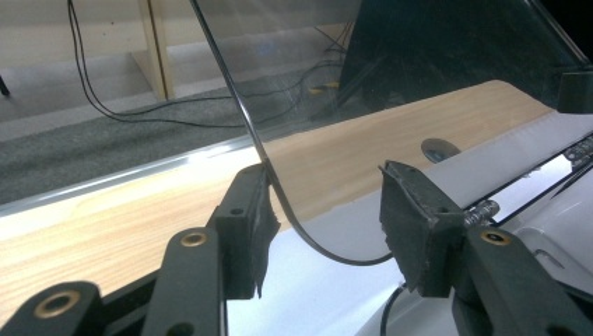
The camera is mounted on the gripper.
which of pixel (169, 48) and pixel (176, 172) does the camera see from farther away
pixel (169, 48)

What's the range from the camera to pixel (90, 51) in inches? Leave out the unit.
40.2

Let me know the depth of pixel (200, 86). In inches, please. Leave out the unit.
57.0

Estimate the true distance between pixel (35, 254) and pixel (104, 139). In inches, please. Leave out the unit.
43.2

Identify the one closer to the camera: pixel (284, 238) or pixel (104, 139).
pixel (284, 238)

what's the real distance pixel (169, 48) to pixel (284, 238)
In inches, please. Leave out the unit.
67.2

